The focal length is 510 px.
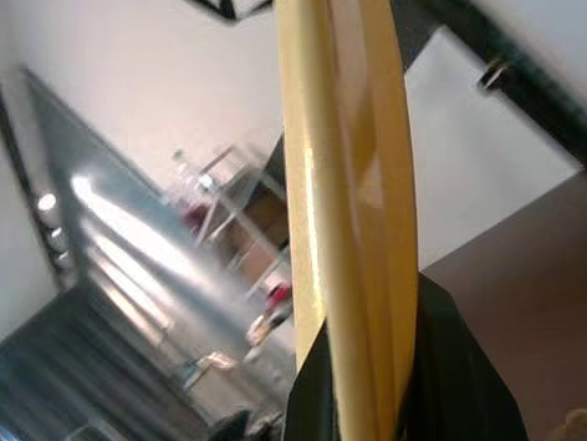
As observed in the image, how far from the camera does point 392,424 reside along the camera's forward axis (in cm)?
6.4

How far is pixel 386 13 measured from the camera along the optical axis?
94mm

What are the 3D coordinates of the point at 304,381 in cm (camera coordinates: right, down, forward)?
(0.2, 2.4, 7.5)

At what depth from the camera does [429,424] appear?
0.219 ft

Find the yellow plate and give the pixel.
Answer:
(340,166)

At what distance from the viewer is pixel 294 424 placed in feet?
0.23

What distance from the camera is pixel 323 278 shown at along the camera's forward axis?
0.06 meters

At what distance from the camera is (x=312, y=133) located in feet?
0.21

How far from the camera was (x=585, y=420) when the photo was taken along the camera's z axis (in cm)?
31.1

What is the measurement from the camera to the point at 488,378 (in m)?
0.07
